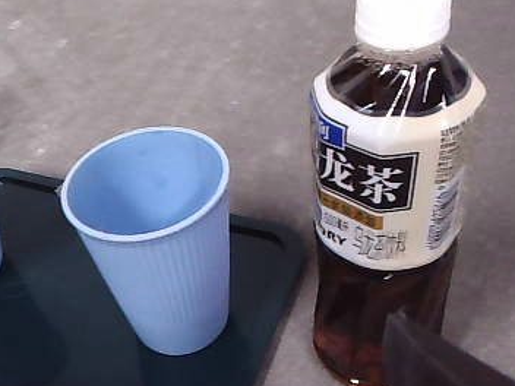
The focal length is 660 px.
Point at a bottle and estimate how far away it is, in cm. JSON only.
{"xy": [398, 98], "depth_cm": 22.4}
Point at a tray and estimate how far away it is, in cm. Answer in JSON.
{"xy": [50, 344], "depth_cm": 38.3}
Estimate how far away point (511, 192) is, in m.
0.42
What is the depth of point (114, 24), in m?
0.66
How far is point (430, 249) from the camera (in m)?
0.26
